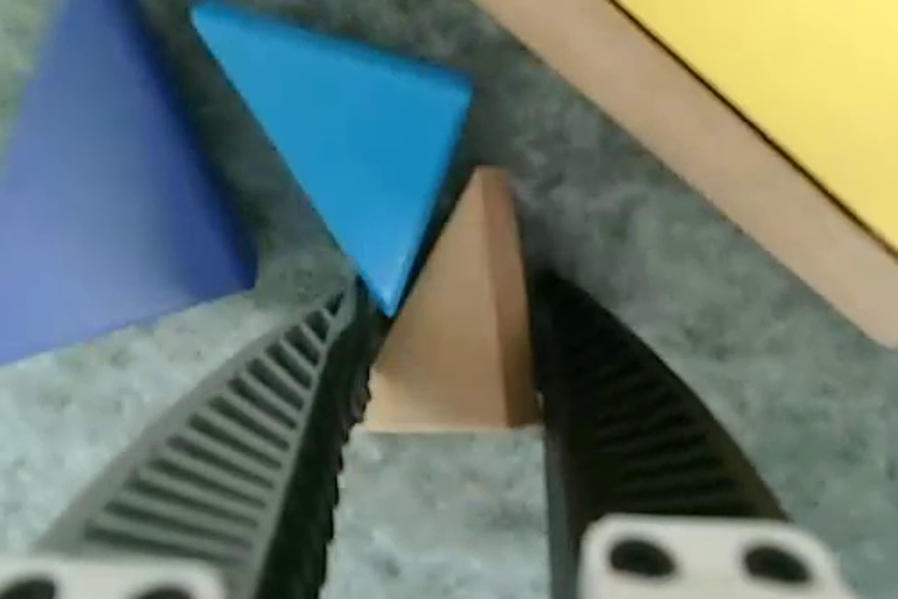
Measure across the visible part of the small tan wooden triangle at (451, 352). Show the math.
Physical size ≈ 2.9 cm
Opposite edges: (451, 212), (451, 431)
Size in the image = 431 − 212 = 219 px
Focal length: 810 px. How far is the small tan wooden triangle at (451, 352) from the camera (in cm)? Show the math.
Depth = focal length × physical size / size in the image = 810 × 2.9 / 219 = 10.7 cm
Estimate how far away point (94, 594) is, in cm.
6.7
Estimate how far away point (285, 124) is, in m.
0.094
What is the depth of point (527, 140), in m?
0.103
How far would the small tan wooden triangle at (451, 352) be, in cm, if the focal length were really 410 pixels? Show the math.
Depth = focal length × physical size / size in the image = 410 × 2.9 / 219 = 5.4 cm
